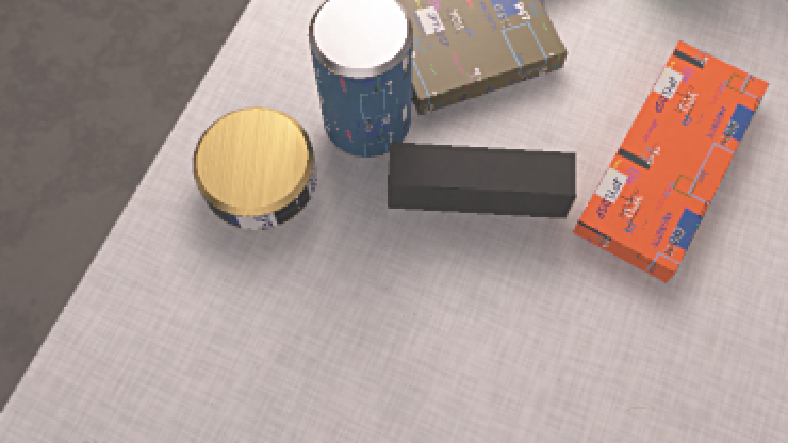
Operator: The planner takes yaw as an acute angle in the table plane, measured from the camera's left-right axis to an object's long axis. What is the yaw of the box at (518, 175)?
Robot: ~4°
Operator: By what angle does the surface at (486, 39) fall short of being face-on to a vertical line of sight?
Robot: ~0°
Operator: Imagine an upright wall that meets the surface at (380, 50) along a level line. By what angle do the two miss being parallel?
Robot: ~89°
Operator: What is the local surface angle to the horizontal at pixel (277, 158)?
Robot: ~0°
